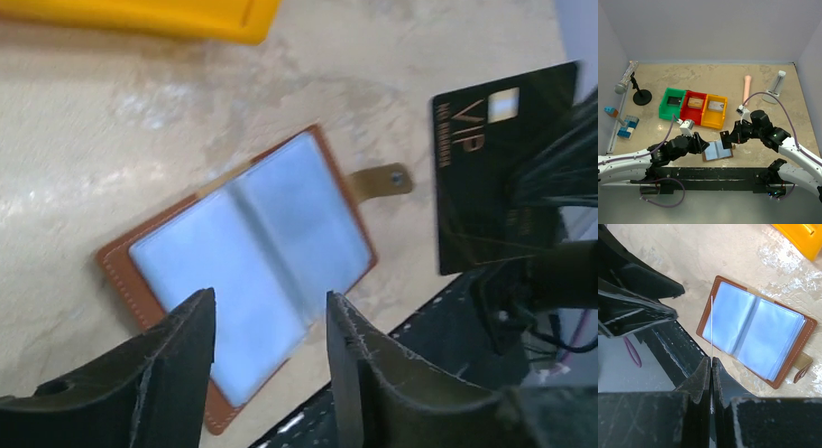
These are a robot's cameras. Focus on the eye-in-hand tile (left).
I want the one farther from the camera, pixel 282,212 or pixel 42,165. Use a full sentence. Of the two, pixel 282,212 and pixel 42,165, the farther is pixel 282,212.
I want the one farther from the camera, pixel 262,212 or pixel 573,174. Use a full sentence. Of the two, pixel 262,212 and pixel 573,174, the farther is pixel 262,212.
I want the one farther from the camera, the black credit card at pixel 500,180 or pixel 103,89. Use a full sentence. Of the two, the black credit card at pixel 500,180 and pixel 103,89, the farther is pixel 103,89.
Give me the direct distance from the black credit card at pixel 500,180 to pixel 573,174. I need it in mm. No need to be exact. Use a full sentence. In the real scene, the black credit card at pixel 500,180 and pixel 573,174 are separated by 25 mm, point to point.
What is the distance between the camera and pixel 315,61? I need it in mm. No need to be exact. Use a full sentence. From the viewpoint of this photo, pixel 315,61 is 289 mm away.
